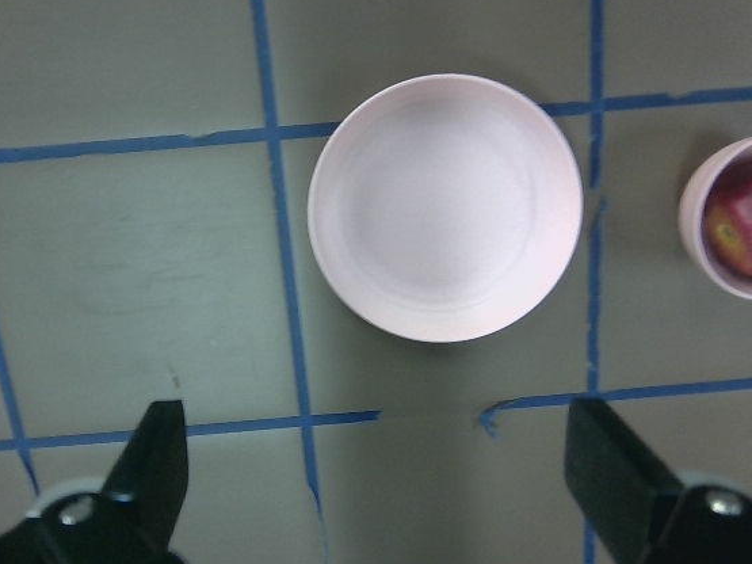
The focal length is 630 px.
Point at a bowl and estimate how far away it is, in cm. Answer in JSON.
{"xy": [446, 202], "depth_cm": 48.0}
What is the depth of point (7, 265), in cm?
48.8
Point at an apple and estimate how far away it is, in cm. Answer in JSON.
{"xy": [729, 202], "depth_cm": 45.6}
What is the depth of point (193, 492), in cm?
54.5
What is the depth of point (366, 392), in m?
0.53
